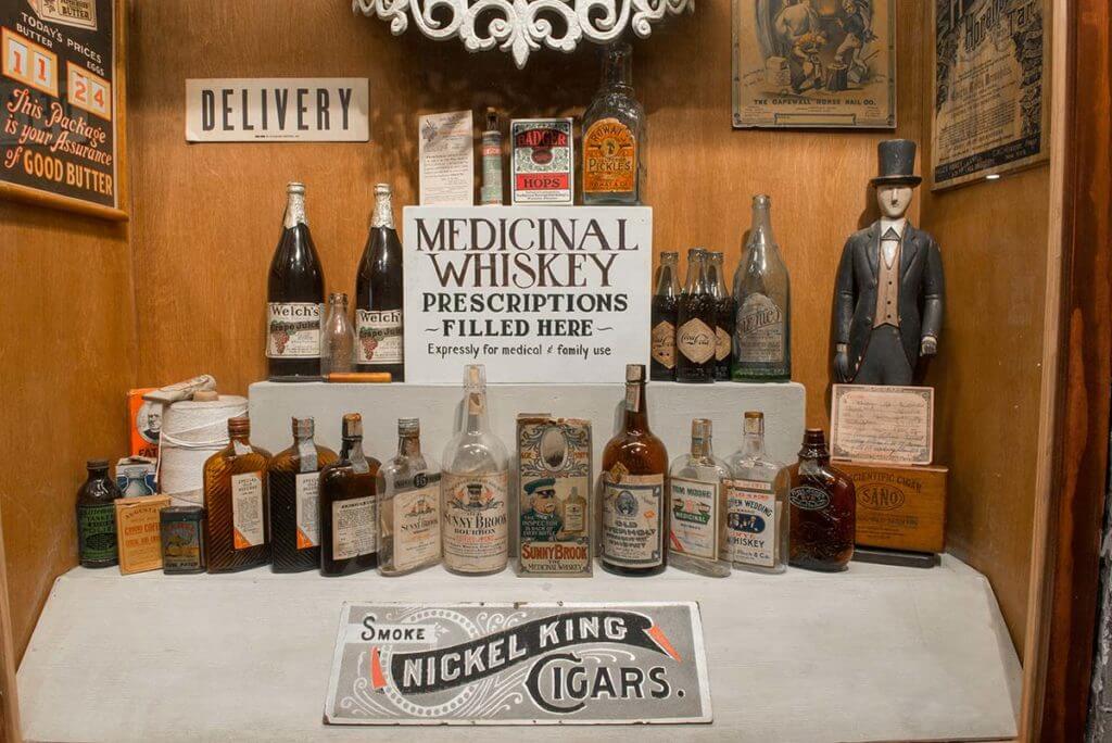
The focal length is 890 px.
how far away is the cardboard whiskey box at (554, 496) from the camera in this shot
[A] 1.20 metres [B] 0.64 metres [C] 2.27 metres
[A]
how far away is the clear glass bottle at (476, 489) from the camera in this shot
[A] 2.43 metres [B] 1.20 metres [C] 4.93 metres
[B]
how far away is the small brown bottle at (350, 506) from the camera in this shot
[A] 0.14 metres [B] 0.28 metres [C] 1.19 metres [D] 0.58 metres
[C]
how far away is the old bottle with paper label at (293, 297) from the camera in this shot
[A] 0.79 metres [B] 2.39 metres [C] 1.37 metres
[C]
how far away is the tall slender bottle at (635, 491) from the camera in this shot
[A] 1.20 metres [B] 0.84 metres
[A]
